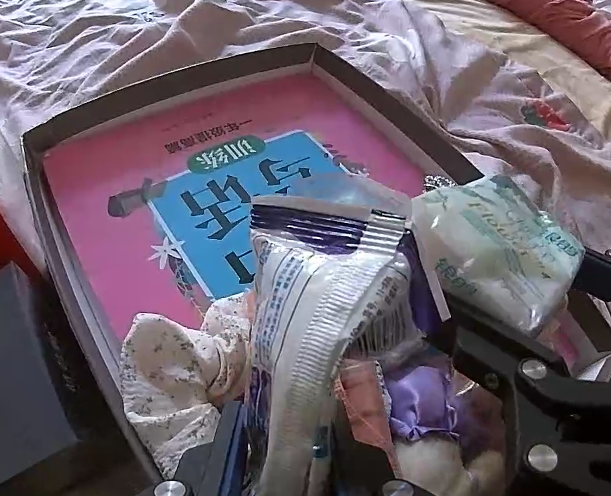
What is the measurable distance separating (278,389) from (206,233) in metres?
0.139

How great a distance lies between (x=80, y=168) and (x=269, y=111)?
0.427 feet

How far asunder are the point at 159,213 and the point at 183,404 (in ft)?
0.370

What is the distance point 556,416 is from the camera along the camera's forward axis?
0.079 m

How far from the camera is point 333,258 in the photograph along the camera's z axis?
3.66 inches

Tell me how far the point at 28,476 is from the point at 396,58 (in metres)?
0.387

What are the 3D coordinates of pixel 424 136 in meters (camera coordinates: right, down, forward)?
(0.077, -0.075, 0.254)

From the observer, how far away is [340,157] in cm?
25.8

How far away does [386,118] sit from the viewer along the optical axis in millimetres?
272

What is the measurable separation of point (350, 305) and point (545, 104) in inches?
15.94

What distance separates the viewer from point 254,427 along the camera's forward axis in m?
0.095

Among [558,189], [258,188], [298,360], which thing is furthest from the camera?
[558,189]

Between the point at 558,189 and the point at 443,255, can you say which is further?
the point at 558,189

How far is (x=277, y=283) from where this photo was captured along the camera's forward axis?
0.311 feet

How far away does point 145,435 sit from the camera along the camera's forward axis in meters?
0.121

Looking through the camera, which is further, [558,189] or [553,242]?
[558,189]

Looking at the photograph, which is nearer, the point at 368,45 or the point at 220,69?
the point at 220,69

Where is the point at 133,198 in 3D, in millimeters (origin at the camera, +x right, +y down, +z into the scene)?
(-95, -30, 213)

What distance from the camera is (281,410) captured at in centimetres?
8.1

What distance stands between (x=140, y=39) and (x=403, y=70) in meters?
0.227

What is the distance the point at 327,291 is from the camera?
86 mm

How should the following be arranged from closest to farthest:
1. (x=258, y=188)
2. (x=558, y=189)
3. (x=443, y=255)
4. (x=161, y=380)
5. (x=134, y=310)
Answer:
(x=443, y=255)
(x=161, y=380)
(x=134, y=310)
(x=258, y=188)
(x=558, y=189)

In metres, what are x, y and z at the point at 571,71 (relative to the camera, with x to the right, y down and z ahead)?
(0.399, -0.283, 0.480)
